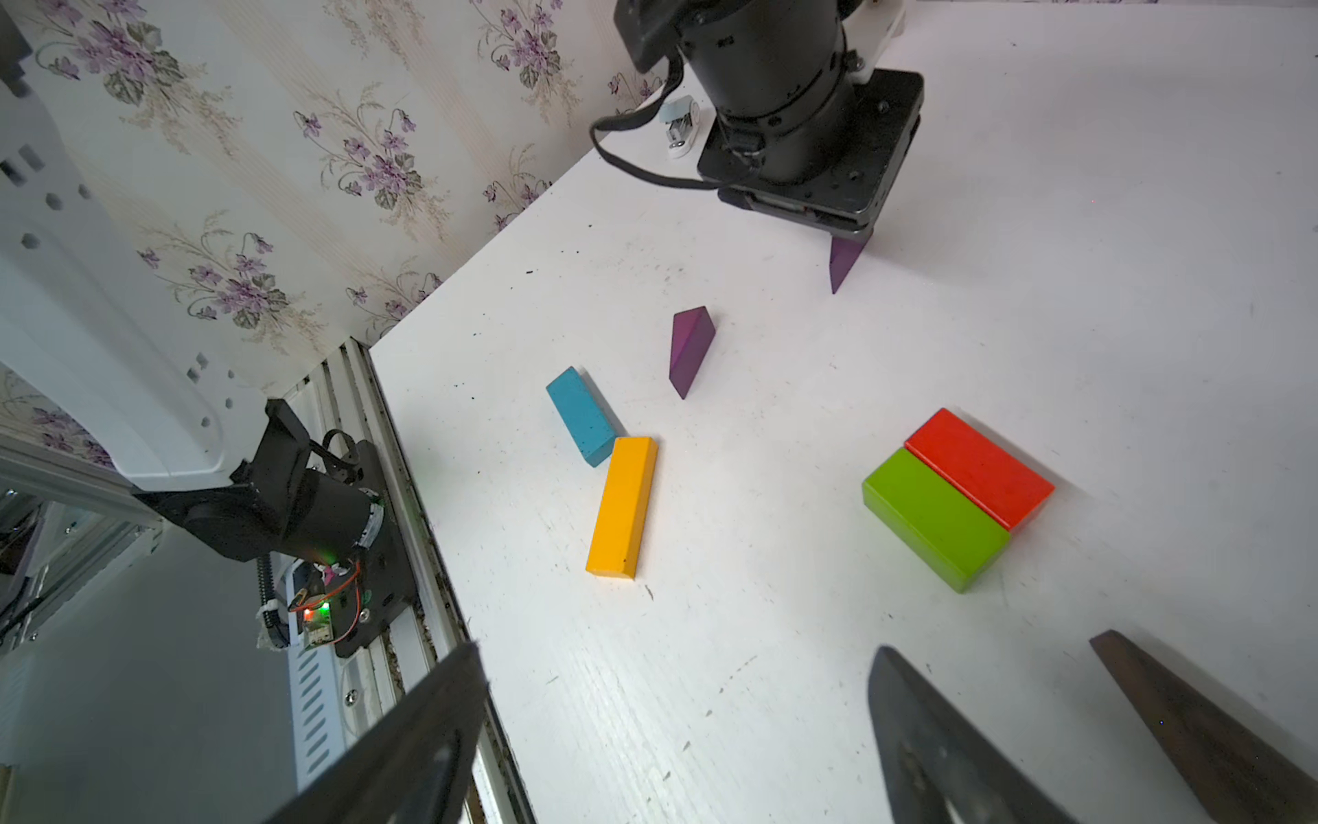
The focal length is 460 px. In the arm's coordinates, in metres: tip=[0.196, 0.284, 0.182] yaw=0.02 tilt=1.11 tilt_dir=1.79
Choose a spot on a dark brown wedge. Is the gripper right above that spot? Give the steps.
Dark brown wedge: at (1178, 714)
Spot straight below the gripper: (797, 723)
Error right in the picture ≈ 0.138 m
Error up in the picture ≈ -0.001 m
Picture right, in the arm's axes = (cos(yaw), sin(yaw)) = (cos(0.02), sin(0.02)) = (1.000, 0.020)
Picture up, in the arm's axes = (-sin(yaw), cos(yaw)) = (-0.020, 1.000)
Move = error right * picture right + error up * picture up = 0.138 * (1.000, 0.020) + (-0.001) * (-0.020, 1.000) = (0.138, 0.002) m
New position = tip + move = (0.196, 0.284) + (0.138, 0.002) = (0.334, 0.286) m
Length of the move = sqrt(0.138^2 + 0.002^2) = 0.138 m
Lined up (within 0.02 m)? 0.138 >= 0.02, so no
